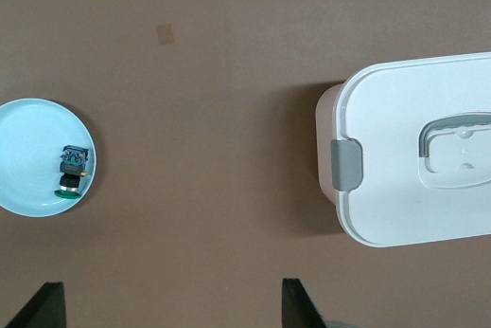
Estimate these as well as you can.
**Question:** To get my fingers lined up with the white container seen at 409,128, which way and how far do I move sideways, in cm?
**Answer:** right by 27.3 centimetres

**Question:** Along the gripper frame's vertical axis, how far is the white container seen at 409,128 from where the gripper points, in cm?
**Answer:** up by 6.0 centimetres

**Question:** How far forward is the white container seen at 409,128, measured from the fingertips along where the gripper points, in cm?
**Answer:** approximately 29.8 centimetres

